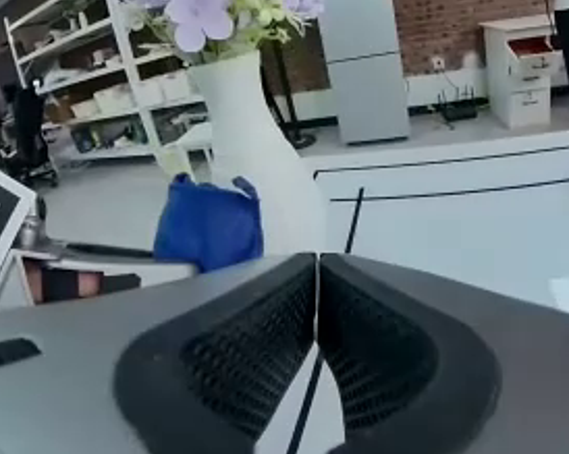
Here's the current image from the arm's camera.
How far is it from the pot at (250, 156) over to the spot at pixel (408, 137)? 2.160 m
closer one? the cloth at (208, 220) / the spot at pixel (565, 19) the cloth at (208, 220)
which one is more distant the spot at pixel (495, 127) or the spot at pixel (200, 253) the spot at pixel (495, 127)
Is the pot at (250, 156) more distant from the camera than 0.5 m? no
